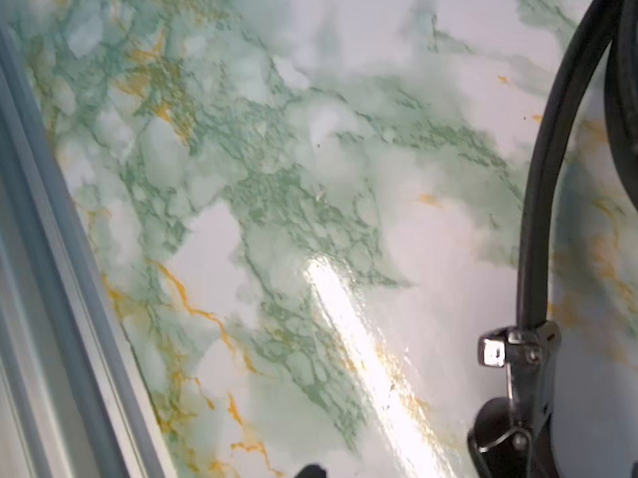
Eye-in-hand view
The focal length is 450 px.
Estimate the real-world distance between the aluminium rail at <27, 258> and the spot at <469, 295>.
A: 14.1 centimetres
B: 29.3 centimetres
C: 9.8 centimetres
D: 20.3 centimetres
D
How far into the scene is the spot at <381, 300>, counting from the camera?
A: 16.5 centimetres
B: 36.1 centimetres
A
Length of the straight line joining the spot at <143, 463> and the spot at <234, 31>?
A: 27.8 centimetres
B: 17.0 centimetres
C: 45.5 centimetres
B
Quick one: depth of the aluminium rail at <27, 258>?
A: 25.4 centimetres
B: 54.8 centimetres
A
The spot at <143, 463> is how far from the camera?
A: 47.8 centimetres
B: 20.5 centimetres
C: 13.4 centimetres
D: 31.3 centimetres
B
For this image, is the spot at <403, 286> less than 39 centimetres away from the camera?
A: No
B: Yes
B
